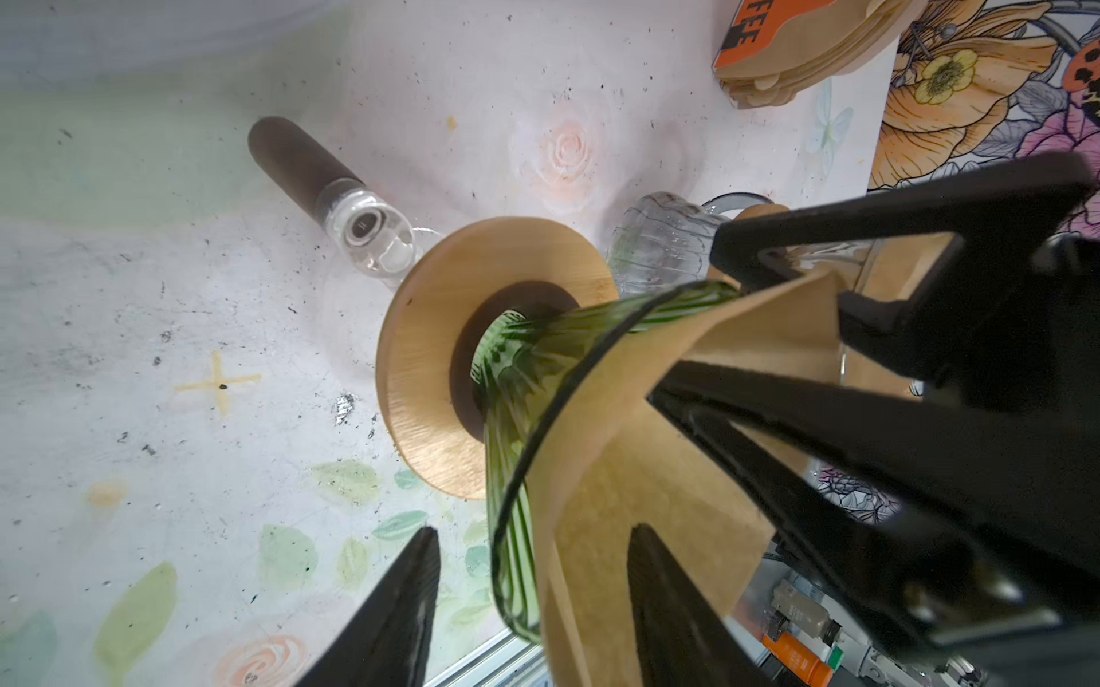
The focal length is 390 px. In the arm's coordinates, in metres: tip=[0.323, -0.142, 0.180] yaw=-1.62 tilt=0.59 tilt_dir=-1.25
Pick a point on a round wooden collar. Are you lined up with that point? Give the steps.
Round wooden collar: pixel (428, 332)
Where the gripper would land: (456, 454)
Offset right in the image: about -0.007 m
Offset up in the image: about 0.042 m
Image right, in the arm's axes = (cos(yaw), sin(yaw)) = (cos(-1.62), sin(-1.62)) = (-0.049, -0.999)
Image up, in the arm's axes = (-sin(yaw), cos(yaw)) = (0.999, -0.049)
Move = offset right * image right + offset up * image up = -0.007 * (-0.049, -0.999) + 0.042 * (0.999, -0.049) = (0.042, 0.005) m
Target = tip + move = (0.323, -0.142) + (0.042, 0.005) = (0.365, -0.137) m
Distance to move = sqrt(0.042^2 + 0.005^2) = 0.042 m
Lined up (within 0.02 m)? 0.042 >= 0.02, so no
